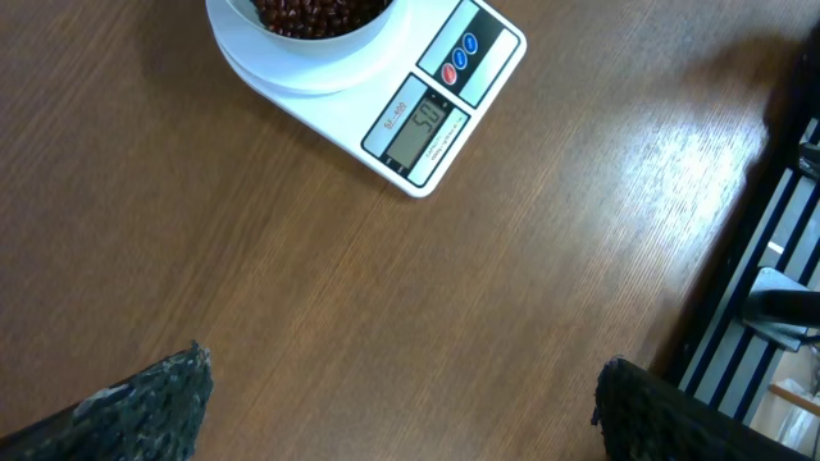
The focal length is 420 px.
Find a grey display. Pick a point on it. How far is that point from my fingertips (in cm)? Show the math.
Where the fingertips would meet: pixel (406, 377), depth ≈ 9.5 cm
Grey display: pixel (426, 121), depth ≈ 30.8 cm
Forward = object depth − fingertip depth = 30.8 − 9.5 = 21.3 cm
Right of the fingertips ≈ 1.2 cm
Down from the fingertips ≈ -11.5 cm
Total distance = √(forward² + right² + down²) = √(21.3² + 1.2² + (-11.5)²) = 24.2 cm
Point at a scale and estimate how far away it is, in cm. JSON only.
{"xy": [393, 96], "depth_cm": 30.4}
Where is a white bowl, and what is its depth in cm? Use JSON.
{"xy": [340, 45], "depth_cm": 24.9}
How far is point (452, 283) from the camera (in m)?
0.32
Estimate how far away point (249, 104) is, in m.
0.32
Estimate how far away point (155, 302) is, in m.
0.31
